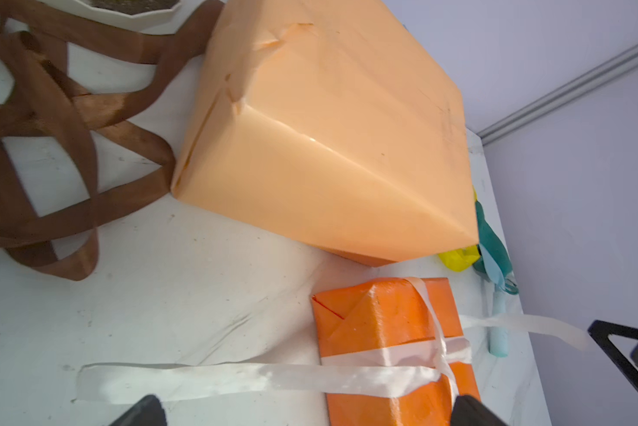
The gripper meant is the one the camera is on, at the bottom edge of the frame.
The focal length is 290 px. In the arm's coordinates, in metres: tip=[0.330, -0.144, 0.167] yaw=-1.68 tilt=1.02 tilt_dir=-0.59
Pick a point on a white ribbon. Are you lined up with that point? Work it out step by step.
White ribbon: pixel (218, 378)
Going straight down, the gripper lands at: (185, 390)
Error right in the image ≈ 0.023 m
Error up in the image ≈ 0.008 m
Image right, in the arm's axes = (cos(yaw), sin(yaw)) = (cos(-1.68), sin(-1.68)) = (-0.109, -0.994)
Image up, in the arm's axes = (-sin(yaw), cos(yaw)) = (0.994, -0.109)
Move = error right × image right + error up × image up = 0.023 × (-0.109, -0.994) + 0.008 × (0.994, -0.109) = (0.005, -0.024) m
New position = tip + move = (0.330, -0.144) + (0.005, -0.024) = (0.335, -0.168) m
Length of the move = √(0.005² + (-0.024)²) = 0.025 m
Lined up (within 0.02 m)? 0.025 ≥ 0.02, so no
